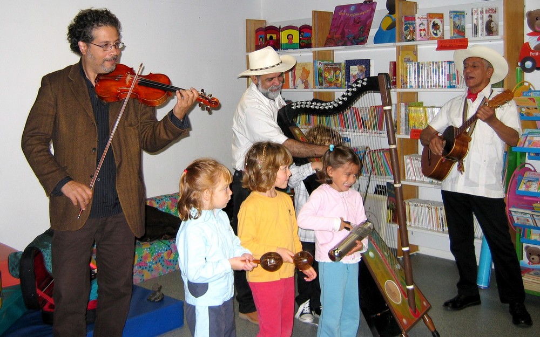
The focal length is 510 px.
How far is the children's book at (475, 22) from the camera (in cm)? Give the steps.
Edge pixels: (476, 8), (476, 37)
True size ≈ 22.3 cm
Size in the image = 37 - 8 = 29 px
Distance = focal length · true size / size in the image = 510 · 22.3 / 29 = 392.2 cm
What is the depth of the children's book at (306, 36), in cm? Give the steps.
Edge pixels: (305, 24), (306, 48)
True size ≈ 23.8 cm
Size in the image = √((306 - 305)² + (48 - 24)²) = 24 px
Distance = focal length · true size / size in the image = 510 · 23.8 / 24 = 505.8 cm
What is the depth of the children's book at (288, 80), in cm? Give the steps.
Edge pixels: (292, 68), (292, 88)
True size ≈ 21.2 cm
Size in the image = 88 - 68 = 20 px
Distance = focal length · true size / size in the image = 510 · 21.2 / 20 = 540.6 cm
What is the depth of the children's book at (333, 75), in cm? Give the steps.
Edge pixels: (333, 62), (333, 88)
True size ≈ 24.6 cm
Size in the image = 88 - 62 = 26 px
Distance = focal length · true size / size in the image = 510 · 24.6 / 26 = 482.5 cm
